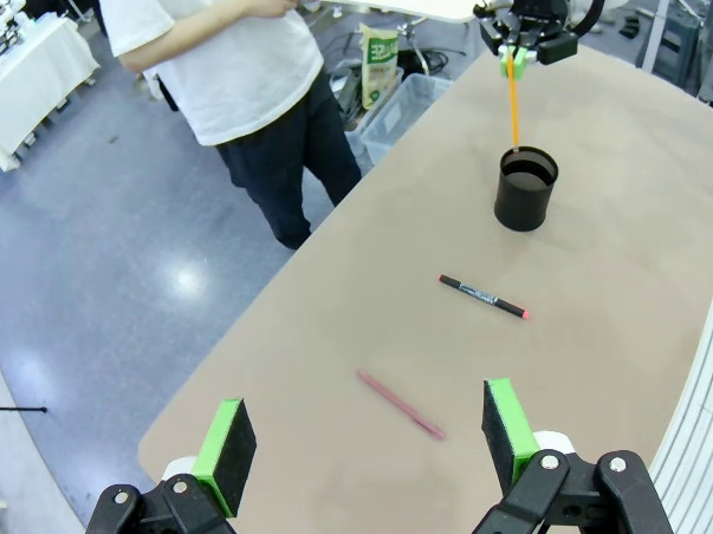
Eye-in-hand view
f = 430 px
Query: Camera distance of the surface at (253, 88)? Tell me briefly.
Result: Somewhere near 0.827 m.
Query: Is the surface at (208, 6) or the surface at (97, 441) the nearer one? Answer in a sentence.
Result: The surface at (208, 6) is closer to the camera.
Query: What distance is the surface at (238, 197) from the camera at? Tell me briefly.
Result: Maybe 2.023 m.
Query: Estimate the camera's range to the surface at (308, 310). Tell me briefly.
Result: Roughly 0.613 m.
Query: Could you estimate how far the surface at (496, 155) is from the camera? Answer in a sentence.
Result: The camera is 0.691 m from the surface at (496, 155).
